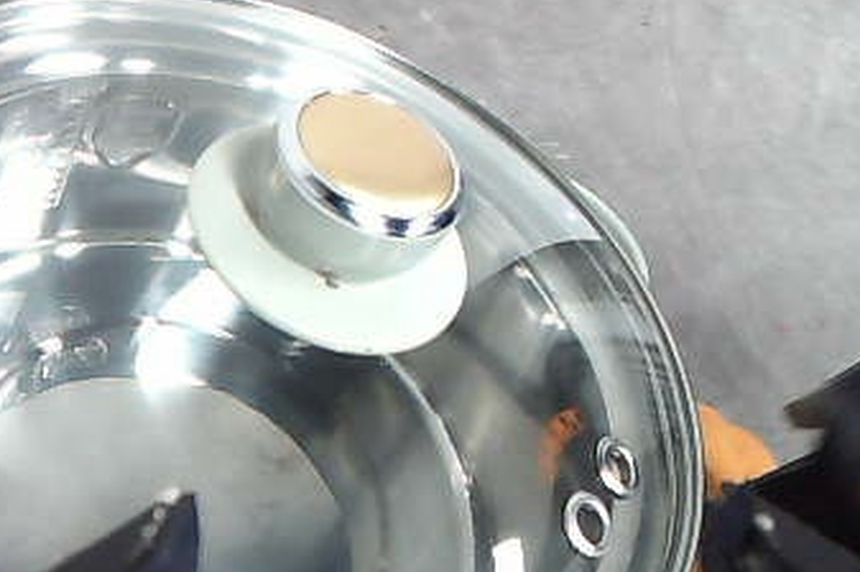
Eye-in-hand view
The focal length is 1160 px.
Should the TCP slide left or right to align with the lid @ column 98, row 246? Left.
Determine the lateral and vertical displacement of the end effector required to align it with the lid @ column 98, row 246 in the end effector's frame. 4.4 inches to the left, 1.6 inches down.
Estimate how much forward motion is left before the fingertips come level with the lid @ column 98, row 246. 9.0 inches.
